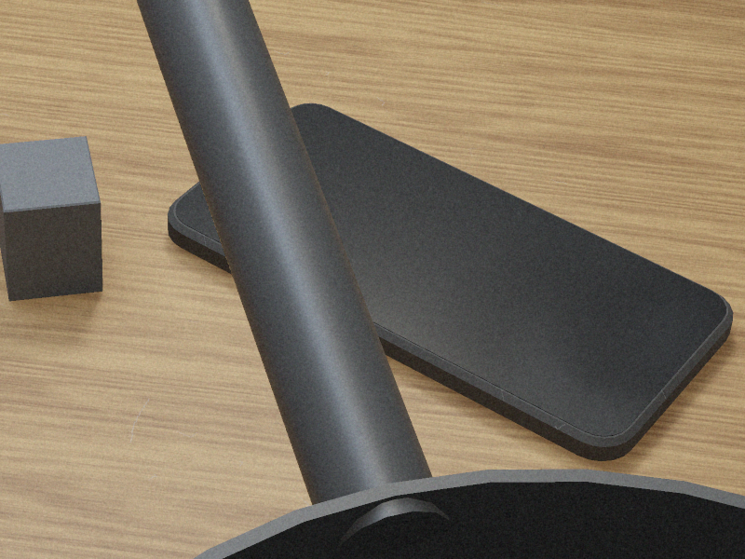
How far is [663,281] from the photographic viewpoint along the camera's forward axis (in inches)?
23.83

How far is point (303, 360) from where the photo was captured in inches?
16.45

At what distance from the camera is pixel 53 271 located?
593 mm

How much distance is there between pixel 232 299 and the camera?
0.603 metres

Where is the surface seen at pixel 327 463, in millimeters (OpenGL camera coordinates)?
(-8, -32, -407)

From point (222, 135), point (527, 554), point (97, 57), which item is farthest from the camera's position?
point (97, 57)

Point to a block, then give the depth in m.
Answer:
[49,219], 0.581 m

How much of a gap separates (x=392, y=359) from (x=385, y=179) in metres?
0.062

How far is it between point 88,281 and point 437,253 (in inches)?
3.56

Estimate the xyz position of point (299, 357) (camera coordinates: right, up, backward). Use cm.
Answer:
(-1.3, -1.4, -41.8)

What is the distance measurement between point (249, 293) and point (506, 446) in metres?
0.153

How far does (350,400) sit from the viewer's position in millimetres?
412

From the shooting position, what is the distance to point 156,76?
26.39 inches

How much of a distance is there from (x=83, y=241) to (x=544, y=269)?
119 millimetres

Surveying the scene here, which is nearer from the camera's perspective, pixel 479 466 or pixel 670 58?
pixel 479 466

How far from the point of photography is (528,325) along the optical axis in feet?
1.936

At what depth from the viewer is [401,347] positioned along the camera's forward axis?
584 mm

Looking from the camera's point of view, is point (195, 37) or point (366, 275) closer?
point (195, 37)
